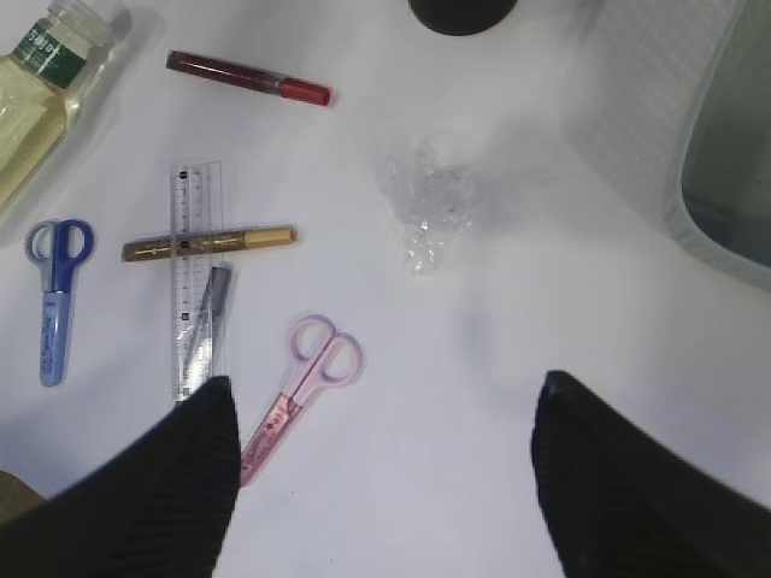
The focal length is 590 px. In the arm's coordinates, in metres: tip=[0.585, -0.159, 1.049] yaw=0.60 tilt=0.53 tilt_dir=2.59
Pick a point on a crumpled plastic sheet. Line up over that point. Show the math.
Crumpled plastic sheet: pixel (429, 207)
Where the gripper would land: (469, 328)
Error right in the picture ≈ -0.026 m
Error up in the picture ≈ 0.079 m
Picture right, in the arm's axes = (cos(yaw), sin(yaw)) = (cos(0.60), sin(0.60)) = (0.825, 0.565)
Picture up, in the arm's axes = (-sin(yaw), cos(yaw)) = (-0.565, 0.825)
Move = error right · picture right + error up · picture up = -0.026 · (0.825, 0.565) + 0.079 · (-0.565, 0.825) = (-0.066, 0.050) m
Target = tip + move = (0.585, -0.159) + (-0.066, 0.050) = (0.519, -0.109) m
Length of the move = √((-0.066)² + 0.050²) = 0.083 m
Already lined up (within 0.02 m)? 0.083 ≥ 0.02, so no
